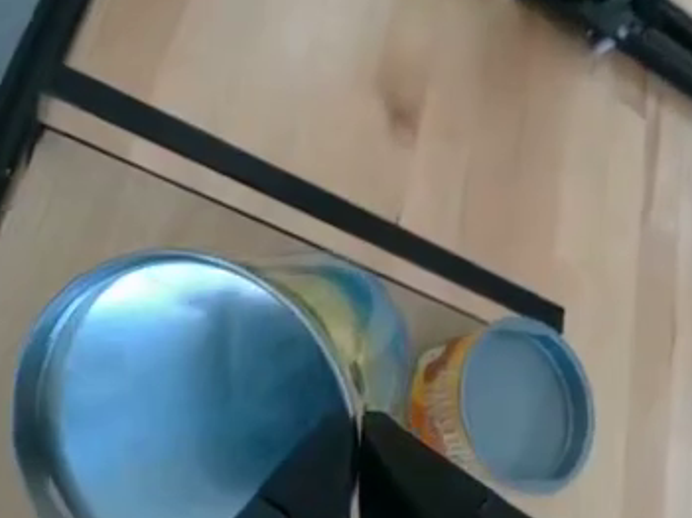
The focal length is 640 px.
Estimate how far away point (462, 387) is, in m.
0.22
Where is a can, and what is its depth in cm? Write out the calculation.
Position in the image: (503, 392)
Opposite edges: (419, 366), (593, 430)
Apparent span = √((593 - 419)² + (430 - 366)²) = 185 px
Actual span ≈ 7.0 cm
Distance = focal length × actual span / apparent span = 640 × 7.0 / 185 = 24.2 cm
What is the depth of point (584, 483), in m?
0.47
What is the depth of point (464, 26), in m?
0.52
